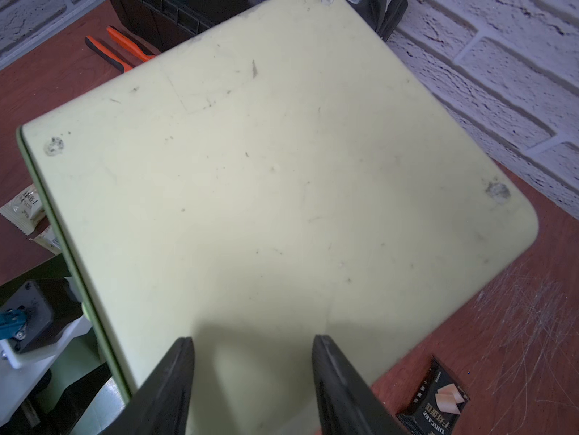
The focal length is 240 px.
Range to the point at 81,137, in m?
Approximately 0.107 m

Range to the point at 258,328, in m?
Approximately 0.099 m

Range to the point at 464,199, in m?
Approximately 0.130 m

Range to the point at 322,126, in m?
Approximately 0.131 m

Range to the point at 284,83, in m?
Approximately 0.134 m

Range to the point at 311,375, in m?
Approximately 0.099 m

